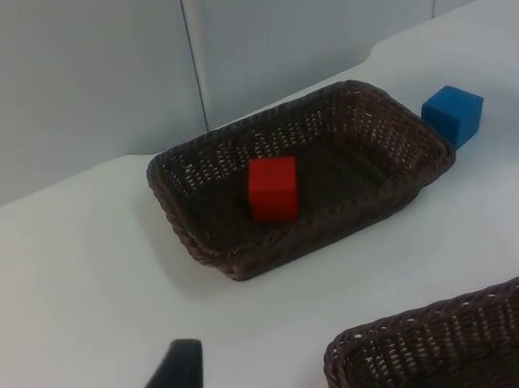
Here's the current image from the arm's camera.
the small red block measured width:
1.9 inches
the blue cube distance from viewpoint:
26.4 inches
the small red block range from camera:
24.0 inches
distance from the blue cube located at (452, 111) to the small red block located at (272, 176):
9.1 inches
